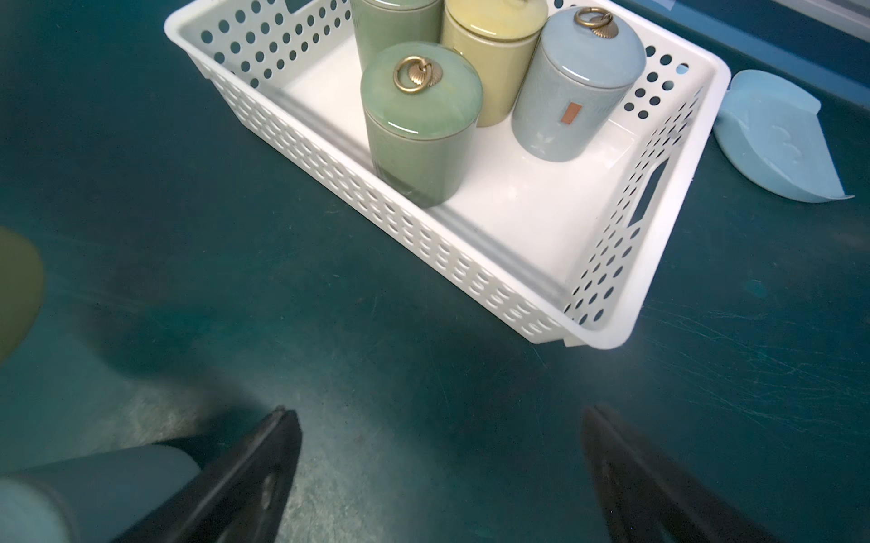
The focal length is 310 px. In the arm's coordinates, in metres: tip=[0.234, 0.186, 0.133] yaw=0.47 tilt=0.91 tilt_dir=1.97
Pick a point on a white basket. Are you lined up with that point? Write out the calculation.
White basket: pixel (545, 238)
Spot straight below the gripper: (418, 422)
Offset right in the image ≈ 0.110 m
Offset up in the image ≈ 0.138 m
Image right, in the arm's axes = (cos(yaw), sin(yaw)) = (cos(0.47), sin(0.47)) = (0.892, 0.453)
Image up, in the arm's axes = (-sin(yaw), cos(yaw)) = (-0.453, 0.892)
Move = offset right × image right + offset up × image up = 0.110 × (0.892, 0.453) + 0.138 × (-0.453, 0.892) = (0.036, 0.173) m
Goal = tip + move = (0.234, 0.186) + (0.036, 0.173) = (0.270, 0.359) m
Length of the move = √(0.036² + 0.173²) = 0.177 m
Lined up (within 0.02 m)? 0.177 ≥ 0.02, so no
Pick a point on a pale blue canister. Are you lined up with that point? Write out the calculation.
Pale blue canister: pixel (590, 57)
Spot straight below the gripper: (418, 422)
Offset right in the image ≈ 0.114 m
Offset up in the image ≈ 0.224 m
Image right, in the arm's axes = (cos(yaw), sin(yaw)) = (cos(0.47), sin(0.47)) = (0.892, 0.453)
Image up, in the arm's axes = (-sin(yaw), cos(yaw)) = (-0.453, 0.892)
Move = offset right × image right + offset up × image up = 0.114 × (0.892, 0.453) + 0.224 × (-0.453, 0.892) = (0.000, 0.251) m
Goal = tip + move = (0.234, 0.186) + (0.000, 0.251) = (0.234, 0.437) m
Length of the move = √(0.000² + 0.251²) = 0.251 m
Lined up (within 0.02 m)? 0.251 ≥ 0.02, so no
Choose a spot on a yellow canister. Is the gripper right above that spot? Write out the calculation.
Yellow canister: pixel (490, 30)
Spot straight below the gripper: (418, 422)
Offset right in the image ≈ 0.042 m
Offset up in the image ≈ 0.244 m
Image right, in the arm's axes = (cos(yaw), sin(yaw)) = (cos(0.47), sin(0.47)) = (0.892, 0.453)
Image up, in the arm's axes = (-sin(yaw), cos(yaw)) = (-0.453, 0.892)
Move = offset right × image right + offset up × image up = 0.042 × (0.892, 0.453) + 0.244 × (-0.453, 0.892) = (-0.073, 0.237) m
Goal = tip + move = (0.234, 0.186) + (-0.073, 0.237) = (0.161, 0.423) m
Length of the move = √((-0.073)² + 0.237²) = 0.248 m
Lined up (within 0.02 m)? 0.248 ≥ 0.02, so no
